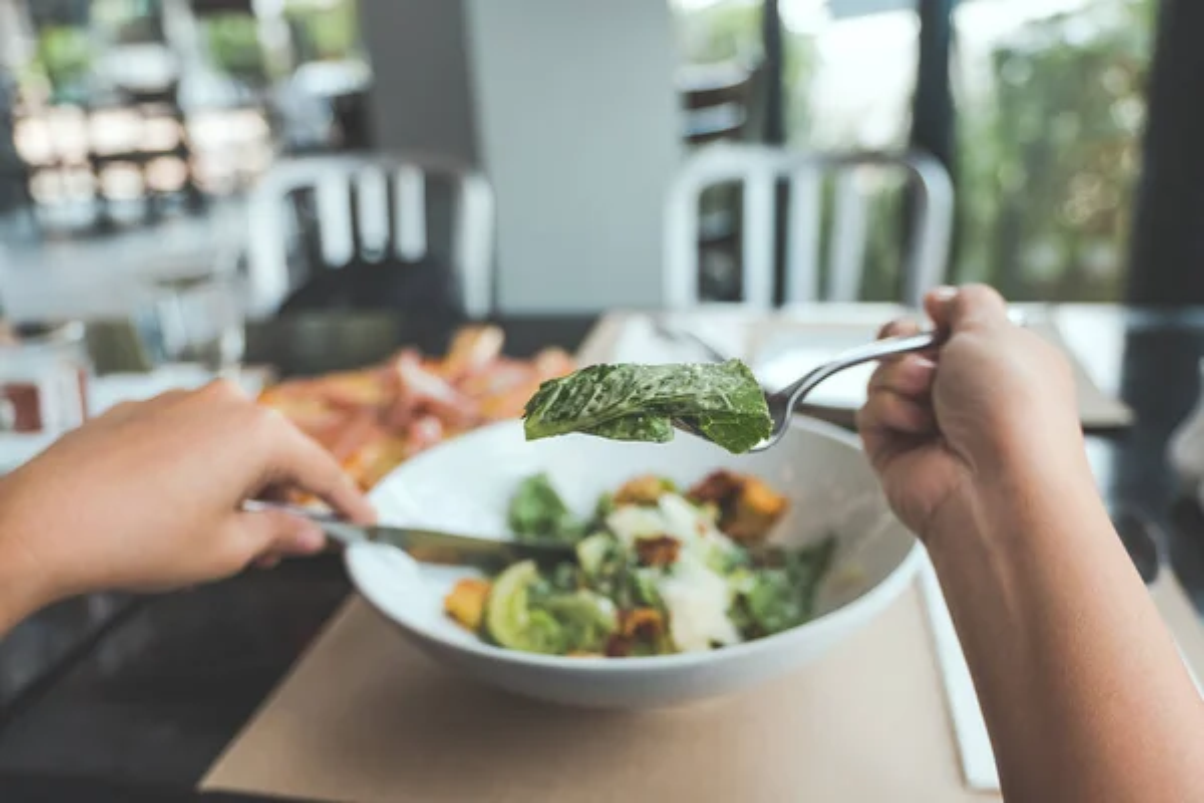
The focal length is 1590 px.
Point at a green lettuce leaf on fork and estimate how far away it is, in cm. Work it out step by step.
Pixel: (653, 404)
Endpoints: (526, 406), (765, 404)
Size in the image = √((765 - 526)² + (406 - 404)²) = 239 px
Physical size ≈ 9.1 cm
Depth = focal length · physical size / size in the image = 1590 · 9.1 / 239 = 60.5 cm
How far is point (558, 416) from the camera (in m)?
0.60
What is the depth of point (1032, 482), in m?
0.68
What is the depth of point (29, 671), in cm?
85.8
